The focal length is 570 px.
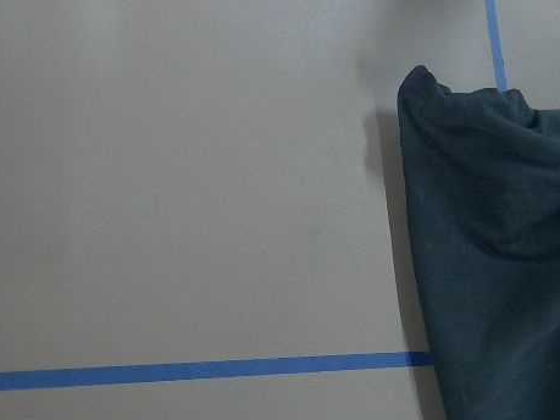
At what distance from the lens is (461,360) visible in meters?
0.38

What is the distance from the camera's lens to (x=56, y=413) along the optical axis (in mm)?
325

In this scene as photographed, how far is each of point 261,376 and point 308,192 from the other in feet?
0.42

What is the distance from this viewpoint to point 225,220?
38.0 cm

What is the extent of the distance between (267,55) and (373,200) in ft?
0.43

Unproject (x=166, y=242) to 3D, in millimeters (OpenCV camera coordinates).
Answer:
(-72, 21, 366)

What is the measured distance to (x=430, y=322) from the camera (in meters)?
0.39

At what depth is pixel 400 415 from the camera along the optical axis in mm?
375

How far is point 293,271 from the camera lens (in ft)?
1.25

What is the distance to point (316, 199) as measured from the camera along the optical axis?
401 millimetres

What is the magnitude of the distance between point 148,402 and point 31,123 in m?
0.19

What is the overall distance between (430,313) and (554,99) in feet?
0.77

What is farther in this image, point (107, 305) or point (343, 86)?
point (343, 86)

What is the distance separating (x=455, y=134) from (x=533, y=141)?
0.06 metres

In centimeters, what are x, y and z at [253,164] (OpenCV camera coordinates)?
(-1.8, -3.2, 39.5)

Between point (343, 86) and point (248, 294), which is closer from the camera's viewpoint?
point (248, 294)

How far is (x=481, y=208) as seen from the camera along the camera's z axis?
16.33 inches

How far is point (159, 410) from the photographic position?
339 mm

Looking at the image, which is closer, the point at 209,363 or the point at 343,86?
the point at 209,363

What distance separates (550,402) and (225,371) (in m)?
0.23

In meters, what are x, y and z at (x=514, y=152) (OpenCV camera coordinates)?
(0.171, -0.042, 0.408)

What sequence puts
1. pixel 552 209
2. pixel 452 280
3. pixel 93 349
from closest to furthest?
1. pixel 93 349
2. pixel 452 280
3. pixel 552 209

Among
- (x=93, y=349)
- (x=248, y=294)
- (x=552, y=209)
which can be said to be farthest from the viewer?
(x=552, y=209)
